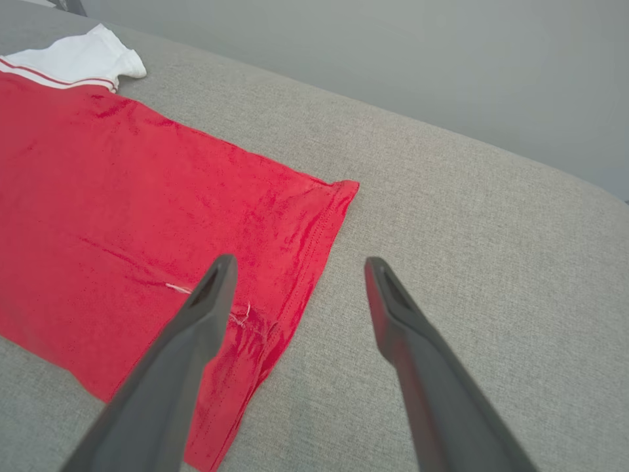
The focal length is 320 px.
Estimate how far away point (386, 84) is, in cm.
52.1
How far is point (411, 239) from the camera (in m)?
0.281
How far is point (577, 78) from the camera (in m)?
0.397
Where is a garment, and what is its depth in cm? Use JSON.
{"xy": [99, 196], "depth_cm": 27.5}
